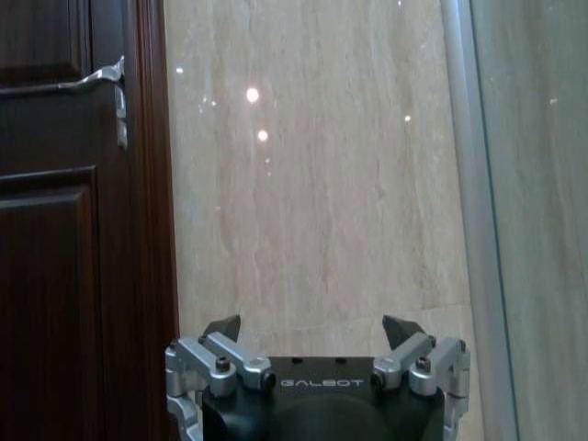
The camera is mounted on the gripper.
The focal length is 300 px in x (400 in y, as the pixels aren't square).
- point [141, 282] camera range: 49.5 centimetres
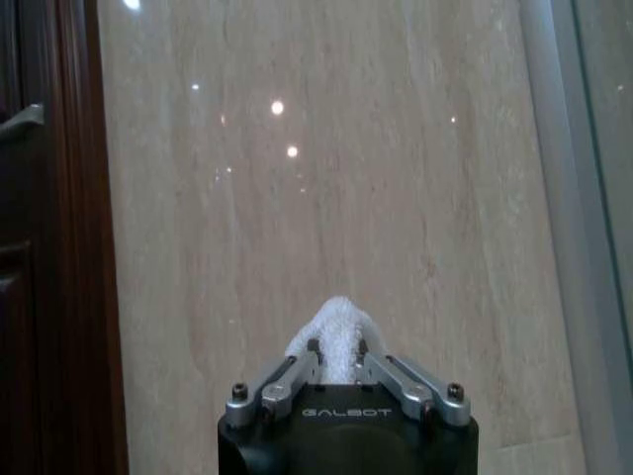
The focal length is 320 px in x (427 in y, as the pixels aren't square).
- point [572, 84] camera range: 35.6 centimetres
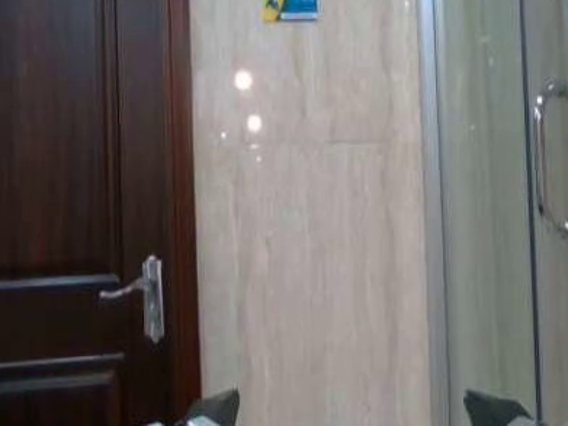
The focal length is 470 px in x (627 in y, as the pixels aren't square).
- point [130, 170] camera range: 115.1 centimetres
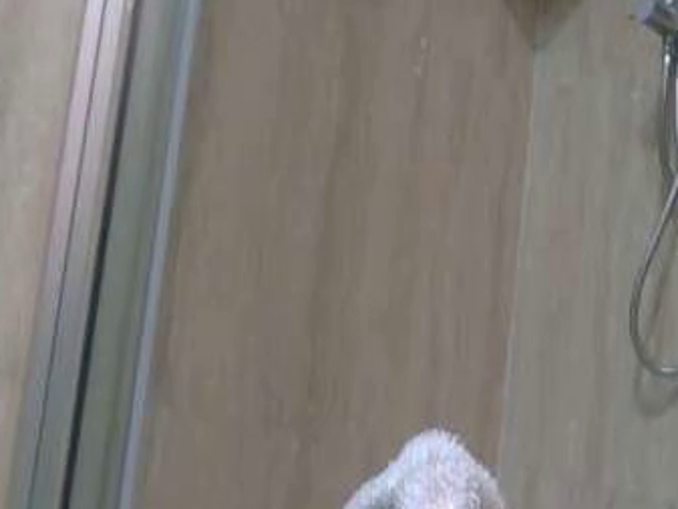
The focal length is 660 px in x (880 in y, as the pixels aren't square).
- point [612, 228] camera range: 119.0 centimetres
